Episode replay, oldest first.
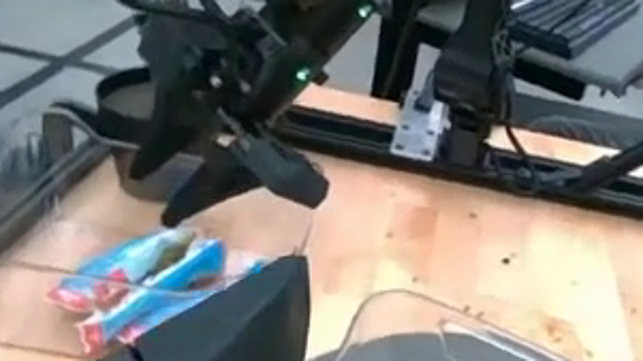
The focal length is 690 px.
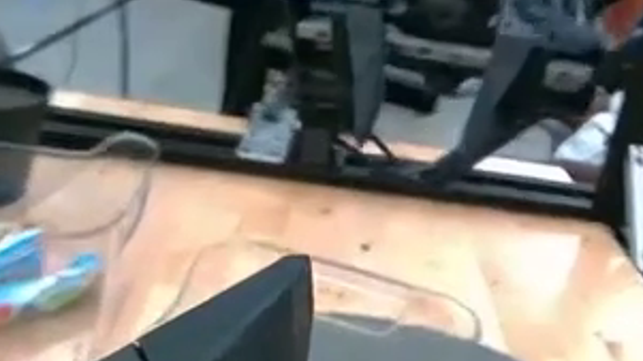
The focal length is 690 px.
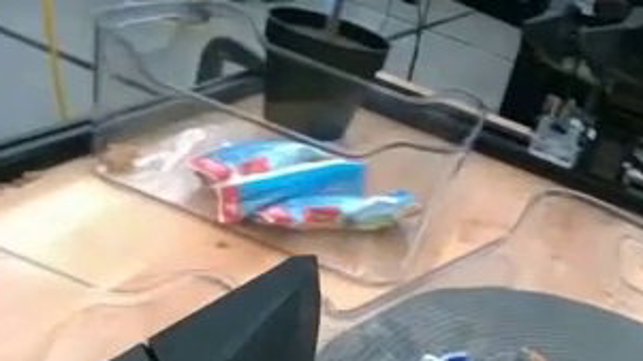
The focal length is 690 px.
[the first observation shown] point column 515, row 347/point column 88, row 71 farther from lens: Point column 88, row 71.
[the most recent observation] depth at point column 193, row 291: 0.409 metres.
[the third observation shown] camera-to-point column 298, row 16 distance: 0.706 metres.
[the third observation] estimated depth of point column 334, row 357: 0.377 metres.
